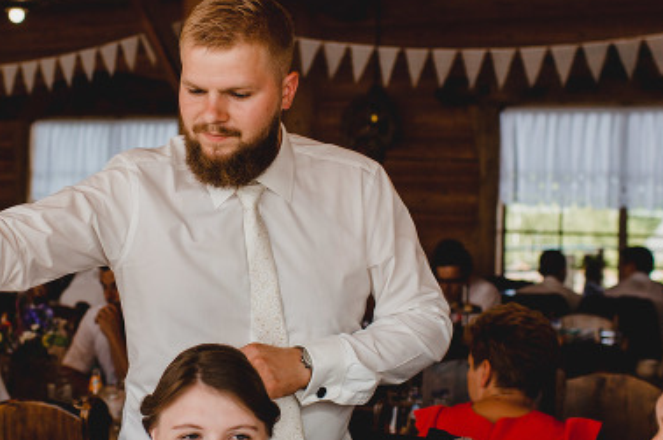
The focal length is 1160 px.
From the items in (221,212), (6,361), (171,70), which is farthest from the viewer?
(171,70)

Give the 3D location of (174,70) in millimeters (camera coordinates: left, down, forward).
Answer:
(1134, -1079, 8329)

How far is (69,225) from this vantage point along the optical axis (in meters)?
2.19

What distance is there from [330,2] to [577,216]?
3.10 m

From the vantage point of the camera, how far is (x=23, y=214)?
2.11m

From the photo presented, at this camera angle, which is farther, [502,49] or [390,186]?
[502,49]

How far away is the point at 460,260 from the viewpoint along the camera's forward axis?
7882 millimetres

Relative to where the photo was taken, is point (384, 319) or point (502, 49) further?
point (502, 49)

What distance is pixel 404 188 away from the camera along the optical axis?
11345mm

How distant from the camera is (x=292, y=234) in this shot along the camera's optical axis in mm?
2293

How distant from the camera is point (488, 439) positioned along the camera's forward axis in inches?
128

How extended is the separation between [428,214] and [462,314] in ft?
12.5

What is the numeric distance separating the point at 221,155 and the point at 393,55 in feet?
26.7

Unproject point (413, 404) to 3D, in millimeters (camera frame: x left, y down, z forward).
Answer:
(-330, 755, 4862)

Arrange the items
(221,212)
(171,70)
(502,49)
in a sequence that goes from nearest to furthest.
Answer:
(221,212) → (171,70) → (502,49)

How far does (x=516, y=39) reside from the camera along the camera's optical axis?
35.5ft

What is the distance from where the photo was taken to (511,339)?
3.38m

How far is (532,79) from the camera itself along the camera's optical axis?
389 inches

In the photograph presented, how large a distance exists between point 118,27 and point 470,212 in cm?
423

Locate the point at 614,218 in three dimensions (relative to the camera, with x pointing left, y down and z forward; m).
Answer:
(-2.61, -0.02, 11.14)

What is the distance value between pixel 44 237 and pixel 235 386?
0.46 meters

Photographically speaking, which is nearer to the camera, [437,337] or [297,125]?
[437,337]

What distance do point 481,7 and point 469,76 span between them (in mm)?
861
